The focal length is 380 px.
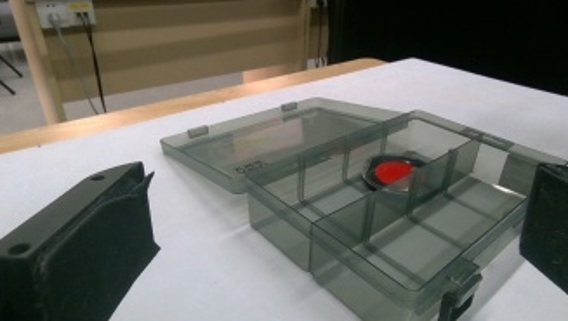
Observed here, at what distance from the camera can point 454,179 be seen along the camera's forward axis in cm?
30.5

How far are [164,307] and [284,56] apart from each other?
5.450 feet

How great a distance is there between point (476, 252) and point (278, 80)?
0.46 meters

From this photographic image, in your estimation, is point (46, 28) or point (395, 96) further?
point (46, 28)

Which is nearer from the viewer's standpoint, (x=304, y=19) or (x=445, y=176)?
(x=445, y=176)

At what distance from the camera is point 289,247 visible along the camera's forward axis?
231 millimetres

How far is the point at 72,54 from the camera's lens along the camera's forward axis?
136.0 centimetres

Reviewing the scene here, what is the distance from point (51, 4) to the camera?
1.27m

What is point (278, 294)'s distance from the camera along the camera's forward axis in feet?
0.69

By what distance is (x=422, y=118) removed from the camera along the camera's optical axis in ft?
1.13

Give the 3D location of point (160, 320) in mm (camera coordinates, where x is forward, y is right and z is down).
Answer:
(196, -64, 83)

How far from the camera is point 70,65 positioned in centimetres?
137.4

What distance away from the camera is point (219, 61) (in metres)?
1.63

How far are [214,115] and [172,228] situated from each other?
204 mm

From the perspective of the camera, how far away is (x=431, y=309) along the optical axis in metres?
0.18

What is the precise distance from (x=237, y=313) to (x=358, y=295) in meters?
0.07

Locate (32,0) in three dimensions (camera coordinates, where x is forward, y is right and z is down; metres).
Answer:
(1.250, -0.814, -0.517)

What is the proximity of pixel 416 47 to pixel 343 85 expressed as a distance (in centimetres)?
62.2

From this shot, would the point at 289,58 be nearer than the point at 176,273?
No

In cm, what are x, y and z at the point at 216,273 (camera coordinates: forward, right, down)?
(22.4, -4.0, 6.7)

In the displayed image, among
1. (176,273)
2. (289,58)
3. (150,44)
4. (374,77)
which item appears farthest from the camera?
(289,58)

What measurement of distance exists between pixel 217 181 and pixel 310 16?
61.54 inches

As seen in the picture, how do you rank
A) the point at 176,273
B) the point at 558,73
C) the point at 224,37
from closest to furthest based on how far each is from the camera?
the point at 176,273
the point at 558,73
the point at 224,37
